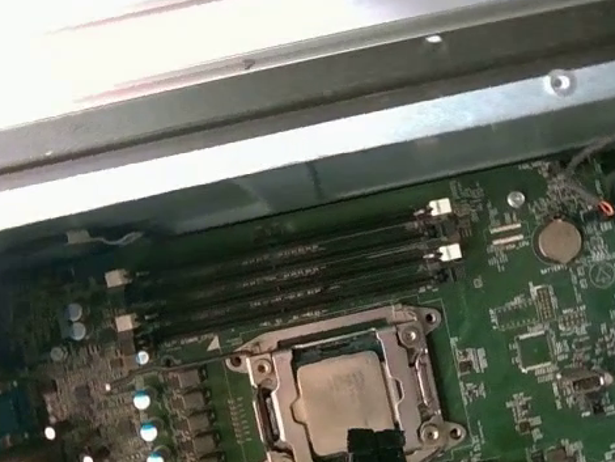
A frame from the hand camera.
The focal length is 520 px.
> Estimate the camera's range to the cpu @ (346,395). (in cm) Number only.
23.3
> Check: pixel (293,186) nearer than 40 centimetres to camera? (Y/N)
Y
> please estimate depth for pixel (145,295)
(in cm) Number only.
24.3
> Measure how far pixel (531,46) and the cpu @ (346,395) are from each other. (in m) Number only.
0.177
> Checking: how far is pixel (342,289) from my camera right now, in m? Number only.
0.243
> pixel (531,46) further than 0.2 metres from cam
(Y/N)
N
